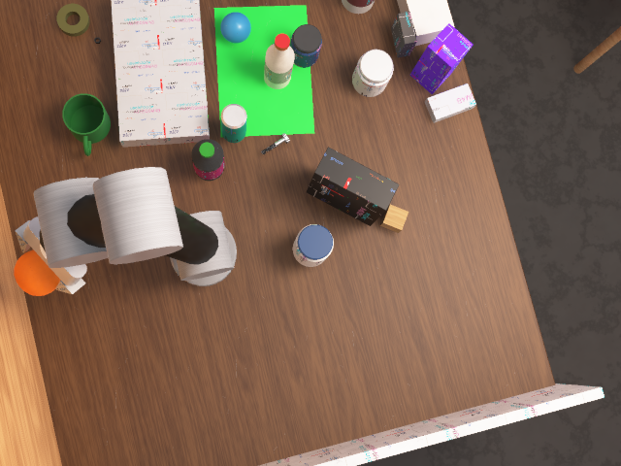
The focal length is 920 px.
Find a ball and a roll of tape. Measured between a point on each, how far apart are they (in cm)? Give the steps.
Ball: pixel (236, 27), depth ≈ 197.2 cm
Roll of tape: pixel (69, 12), depth ≈ 199.5 cm
Offset in the image plane ≈ 36.8 cm
Depth offset = 199.5 - 197.2 = 2.3 cm
Straight-line distance = √(offset in the image plane² + depth offset²) = √(36.8² + 2.3²) = 36.9 cm
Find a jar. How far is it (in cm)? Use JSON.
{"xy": [306, 45], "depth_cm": 193.6}
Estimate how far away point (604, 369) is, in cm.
263.0
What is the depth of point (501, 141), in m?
2.697
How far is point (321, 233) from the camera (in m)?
1.861
